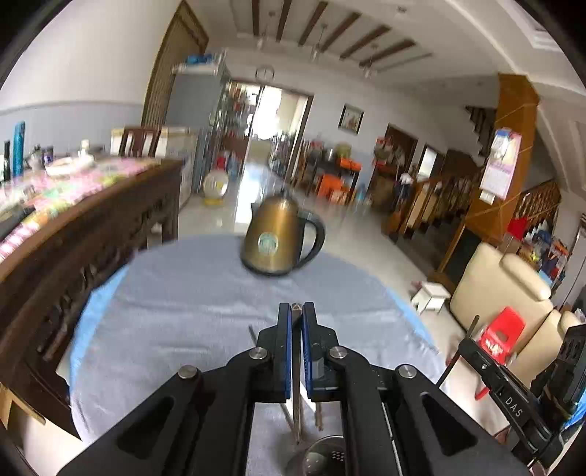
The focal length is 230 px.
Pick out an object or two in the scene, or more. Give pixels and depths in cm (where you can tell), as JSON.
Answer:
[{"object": "dark carved wooden sideboard", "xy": [91, 238]}, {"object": "cream sofa", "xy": [501, 293]}, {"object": "thin metal utensil handle", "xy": [296, 370]}, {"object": "grey-clothed round table", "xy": [190, 293], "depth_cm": 47.1}, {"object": "brass-coloured kettle", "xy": [278, 242], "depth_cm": 56.6}, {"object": "perforated metal bowl", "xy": [324, 457]}]

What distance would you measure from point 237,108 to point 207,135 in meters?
1.720

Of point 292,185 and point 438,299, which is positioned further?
point 292,185

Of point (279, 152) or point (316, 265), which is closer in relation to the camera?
point (316, 265)

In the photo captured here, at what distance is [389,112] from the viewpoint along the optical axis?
3.938 metres

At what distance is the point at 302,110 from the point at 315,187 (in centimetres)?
166.2

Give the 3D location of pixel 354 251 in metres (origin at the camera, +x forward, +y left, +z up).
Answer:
(2.391, -0.677, -0.002)

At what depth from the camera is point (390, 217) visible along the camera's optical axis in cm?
316.6

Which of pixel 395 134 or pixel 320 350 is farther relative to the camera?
pixel 395 134

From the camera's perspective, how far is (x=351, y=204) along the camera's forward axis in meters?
4.382

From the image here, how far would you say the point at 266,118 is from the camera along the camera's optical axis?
4.011 m

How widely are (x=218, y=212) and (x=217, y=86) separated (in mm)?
1570

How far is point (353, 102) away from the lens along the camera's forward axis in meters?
3.787

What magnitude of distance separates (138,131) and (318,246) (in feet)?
4.288

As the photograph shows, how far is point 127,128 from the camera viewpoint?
993mm

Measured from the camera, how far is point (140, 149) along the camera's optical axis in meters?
1.013

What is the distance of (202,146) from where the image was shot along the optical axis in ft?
7.804

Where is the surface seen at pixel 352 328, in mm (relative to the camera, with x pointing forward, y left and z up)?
(508, -145, -185)
